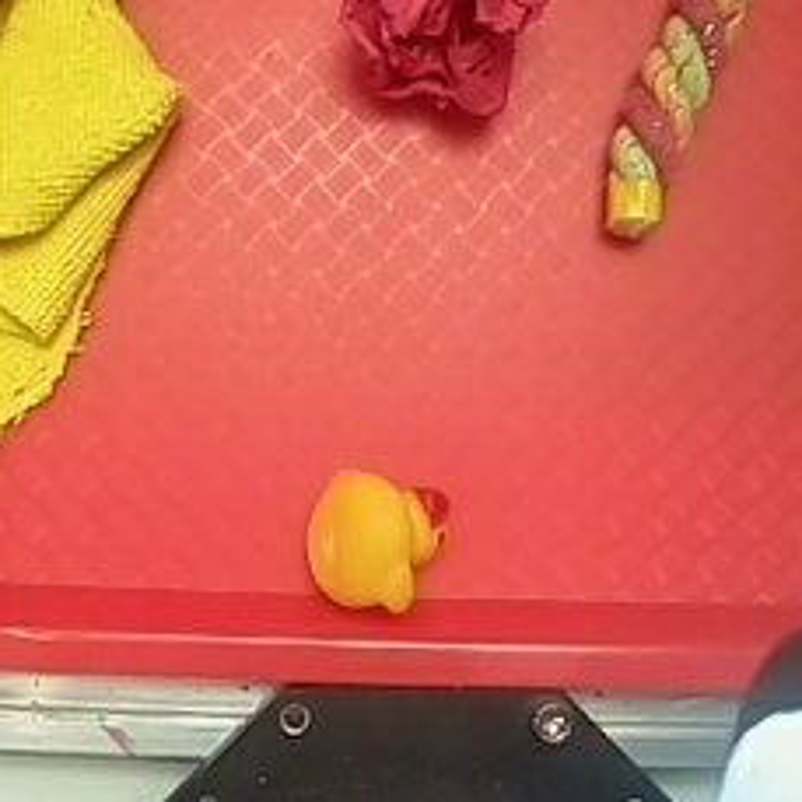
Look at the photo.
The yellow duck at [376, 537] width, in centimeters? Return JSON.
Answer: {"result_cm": 2.9}
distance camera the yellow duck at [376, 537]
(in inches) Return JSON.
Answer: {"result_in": 10.4}
